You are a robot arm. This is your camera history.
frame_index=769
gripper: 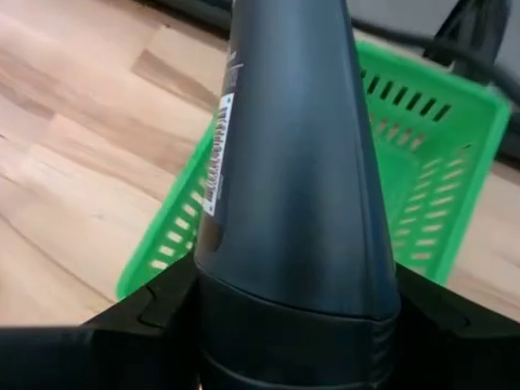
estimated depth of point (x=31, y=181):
21.2 centimeters
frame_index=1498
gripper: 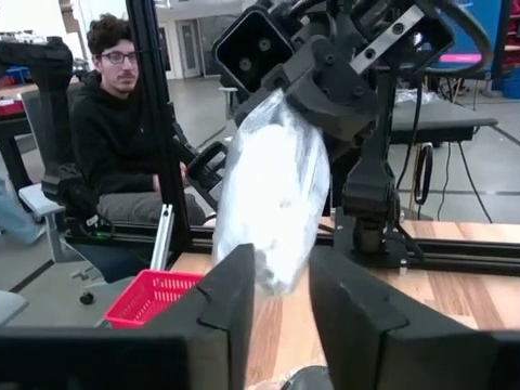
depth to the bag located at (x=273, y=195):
14.0 centimeters
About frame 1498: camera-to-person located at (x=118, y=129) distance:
138.2 centimeters
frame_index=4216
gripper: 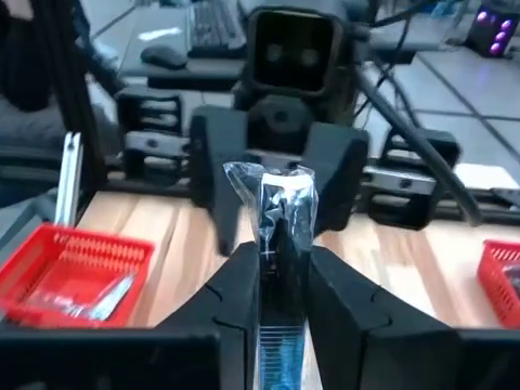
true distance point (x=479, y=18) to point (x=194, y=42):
489.0 centimeters
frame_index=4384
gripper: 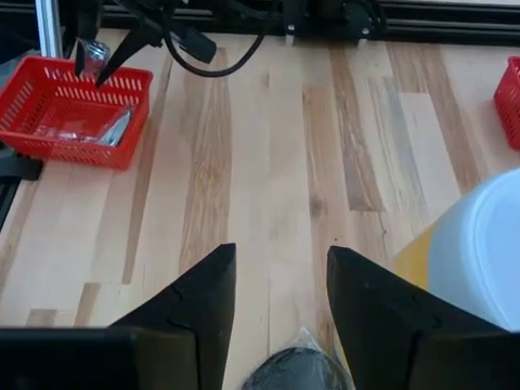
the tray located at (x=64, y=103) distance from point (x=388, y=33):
46.6 centimeters
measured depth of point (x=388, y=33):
53.1 centimeters
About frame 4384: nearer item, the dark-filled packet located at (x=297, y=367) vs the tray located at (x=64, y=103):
the dark-filled packet
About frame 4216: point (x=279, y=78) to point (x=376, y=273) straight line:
38.1 centimeters
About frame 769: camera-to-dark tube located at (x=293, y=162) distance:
6.1 centimeters
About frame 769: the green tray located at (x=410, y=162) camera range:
20.3 centimeters
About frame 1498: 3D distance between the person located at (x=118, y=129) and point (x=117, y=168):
15.6 centimeters
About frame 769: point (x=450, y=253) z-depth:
14.1 centimeters
